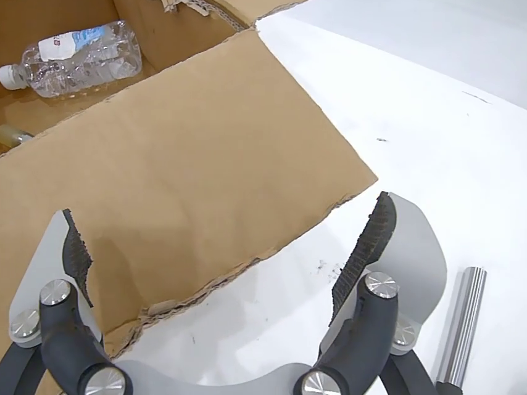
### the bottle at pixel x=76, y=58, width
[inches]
~2.9 in

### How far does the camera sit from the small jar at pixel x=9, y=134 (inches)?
~14.3 in

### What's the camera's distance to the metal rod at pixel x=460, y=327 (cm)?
~23.5 cm

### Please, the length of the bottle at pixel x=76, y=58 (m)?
~0.180 m

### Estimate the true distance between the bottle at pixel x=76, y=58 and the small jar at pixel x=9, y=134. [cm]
~12.3 cm

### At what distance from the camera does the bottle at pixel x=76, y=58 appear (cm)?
~35.3 cm

